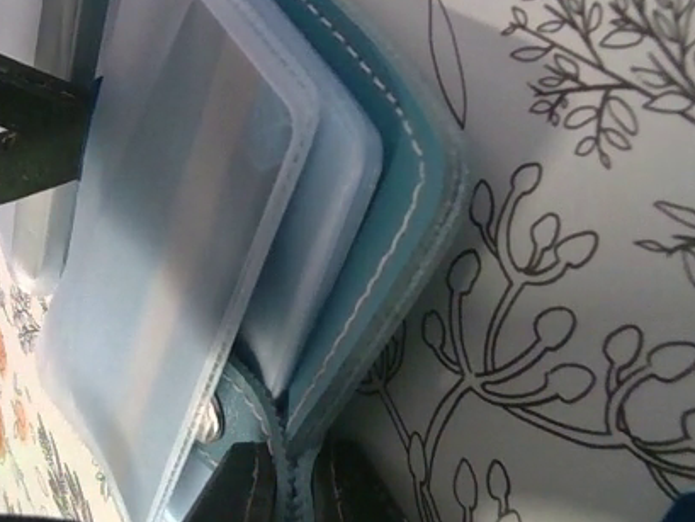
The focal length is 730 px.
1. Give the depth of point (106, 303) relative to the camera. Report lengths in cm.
12.1 cm
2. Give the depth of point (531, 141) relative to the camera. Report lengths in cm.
6.8 cm
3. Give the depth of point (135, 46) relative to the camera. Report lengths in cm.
10.3 cm
